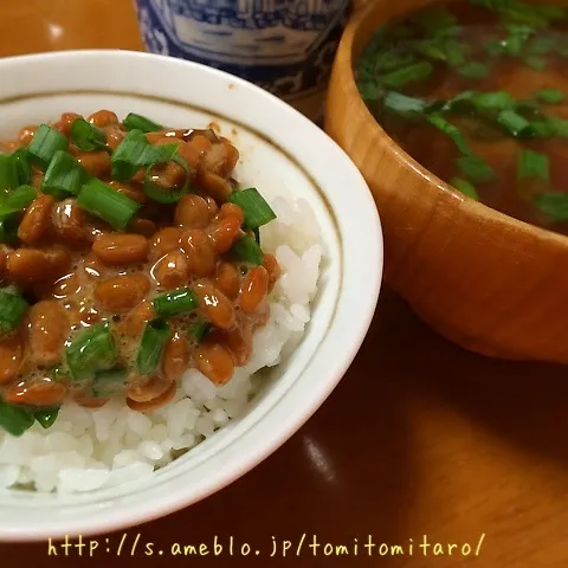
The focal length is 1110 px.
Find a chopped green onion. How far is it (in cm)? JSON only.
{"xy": [137, 155], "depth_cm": 22.4}
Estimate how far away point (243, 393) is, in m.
0.228
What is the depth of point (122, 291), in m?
0.210
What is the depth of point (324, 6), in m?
0.279
